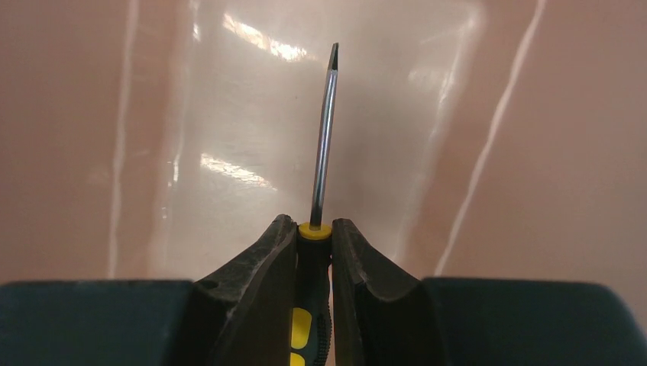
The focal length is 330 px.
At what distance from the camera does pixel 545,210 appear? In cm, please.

13.3 centimetres

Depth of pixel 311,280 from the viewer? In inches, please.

4.9 inches

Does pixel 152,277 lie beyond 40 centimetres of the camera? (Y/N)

N

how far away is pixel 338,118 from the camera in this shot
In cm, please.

19.7 centimetres

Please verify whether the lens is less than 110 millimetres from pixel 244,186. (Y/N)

N

